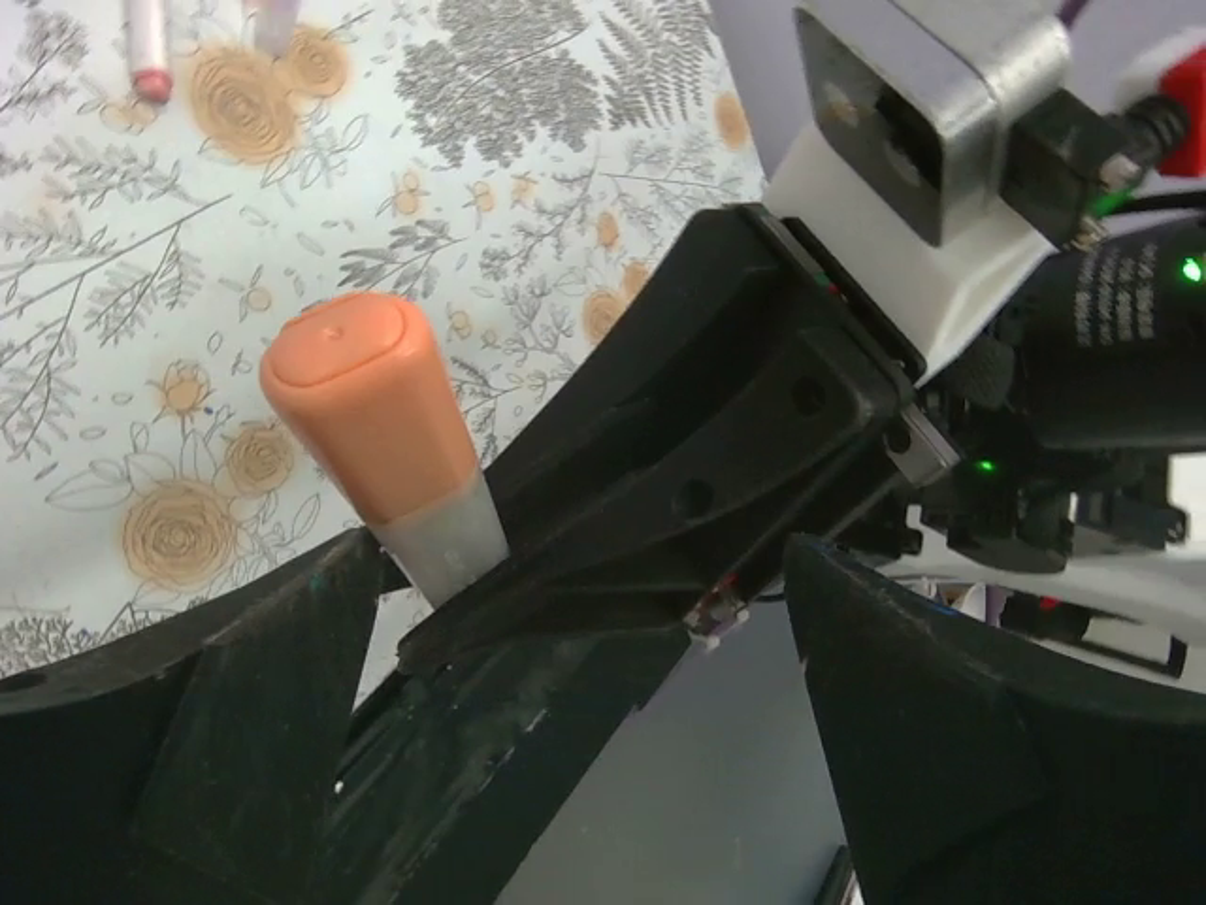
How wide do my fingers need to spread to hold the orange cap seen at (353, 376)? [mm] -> 21
